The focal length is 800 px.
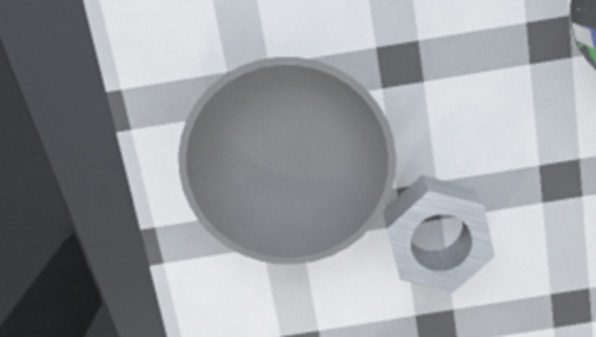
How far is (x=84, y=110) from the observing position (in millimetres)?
318

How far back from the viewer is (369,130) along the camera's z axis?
0.304 meters

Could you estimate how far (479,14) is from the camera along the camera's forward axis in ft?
0.996

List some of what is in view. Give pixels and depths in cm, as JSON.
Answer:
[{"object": "nut", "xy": [451, 257], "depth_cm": 32.2}, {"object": "bowl", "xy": [287, 160], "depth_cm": 31.8}]

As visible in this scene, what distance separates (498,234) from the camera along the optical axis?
0.331 metres

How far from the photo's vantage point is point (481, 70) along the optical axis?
1.017 ft
